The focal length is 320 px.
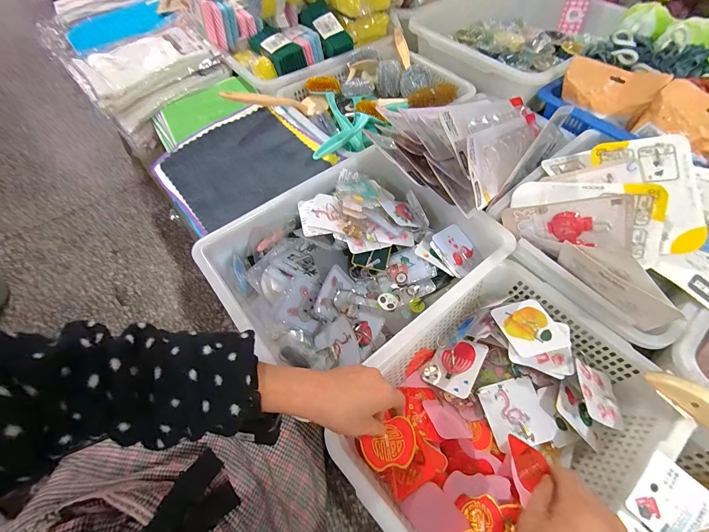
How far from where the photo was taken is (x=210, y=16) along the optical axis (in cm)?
75.8

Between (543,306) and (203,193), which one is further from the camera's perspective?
(203,193)

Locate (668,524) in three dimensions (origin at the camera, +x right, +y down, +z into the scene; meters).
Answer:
(0.315, 0.259, 0.323)

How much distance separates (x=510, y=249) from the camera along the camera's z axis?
496mm

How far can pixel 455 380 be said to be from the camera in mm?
460

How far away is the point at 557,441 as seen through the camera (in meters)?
0.428

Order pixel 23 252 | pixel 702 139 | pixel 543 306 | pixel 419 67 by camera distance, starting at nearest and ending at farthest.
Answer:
pixel 543 306, pixel 702 139, pixel 419 67, pixel 23 252

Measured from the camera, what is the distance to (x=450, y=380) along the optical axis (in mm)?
463

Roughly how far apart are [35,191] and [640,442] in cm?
186.6

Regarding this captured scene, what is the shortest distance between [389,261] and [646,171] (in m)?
0.437

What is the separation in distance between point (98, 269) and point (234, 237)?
2.868ft

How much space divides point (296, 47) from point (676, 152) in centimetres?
74.6

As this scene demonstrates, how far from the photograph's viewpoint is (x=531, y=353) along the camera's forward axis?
0.432 m

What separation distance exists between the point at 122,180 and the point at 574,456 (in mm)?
1627

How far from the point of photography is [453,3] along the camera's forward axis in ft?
3.162

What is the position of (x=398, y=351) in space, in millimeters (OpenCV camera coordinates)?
(58, 111, 417)

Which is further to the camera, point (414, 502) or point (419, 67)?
point (419, 67)

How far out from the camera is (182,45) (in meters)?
0.744

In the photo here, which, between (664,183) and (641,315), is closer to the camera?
(641,315)

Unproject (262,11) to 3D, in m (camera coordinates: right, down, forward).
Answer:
(-0.221, -0.612, 0.777)

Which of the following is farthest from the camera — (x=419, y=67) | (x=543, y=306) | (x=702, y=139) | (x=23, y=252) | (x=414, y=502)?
(x=23, y=252)

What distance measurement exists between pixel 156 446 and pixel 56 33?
4.153 feet

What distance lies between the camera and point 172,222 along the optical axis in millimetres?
1187
